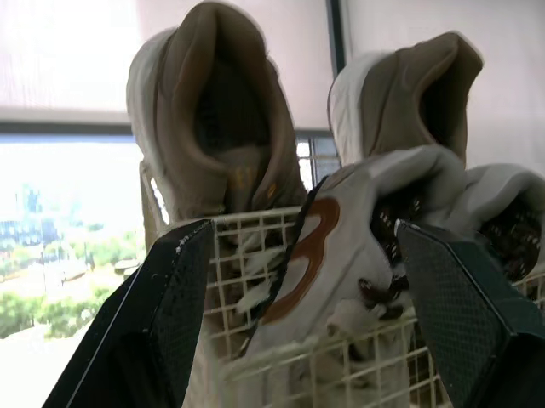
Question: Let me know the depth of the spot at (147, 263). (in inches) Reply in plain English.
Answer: Looking through the camera, the spot at (147, 263) is about 2.9 inches away.

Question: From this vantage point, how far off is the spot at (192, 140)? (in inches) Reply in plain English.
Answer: The spot at (192, 140) sits 6.6 inches from the camera.

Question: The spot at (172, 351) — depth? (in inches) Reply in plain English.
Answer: From where the picture was taken, the spot at (172, 351) is about 2.7 inches away.

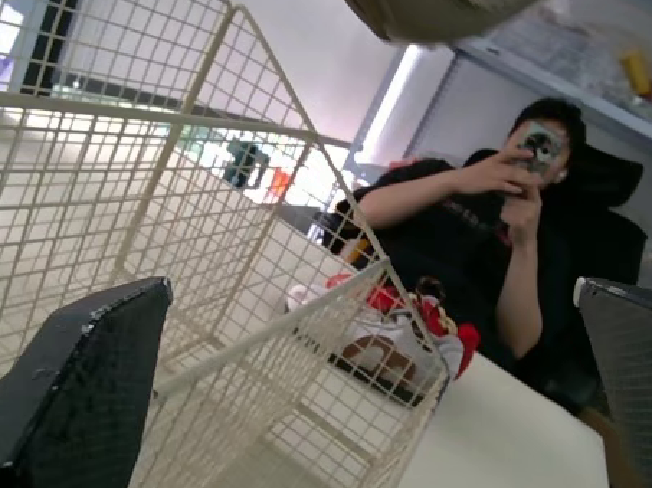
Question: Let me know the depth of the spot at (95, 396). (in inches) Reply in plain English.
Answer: Looking through the camera, the spot at (95, 396) is about 2.7 inches away.

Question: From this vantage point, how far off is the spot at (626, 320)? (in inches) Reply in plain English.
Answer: The spot at (626, 320) sits 3.4 inches from the camera.

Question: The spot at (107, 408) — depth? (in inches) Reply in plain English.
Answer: From where the picture was taken, the spot at (107, 408) is about 2.9 inches away.

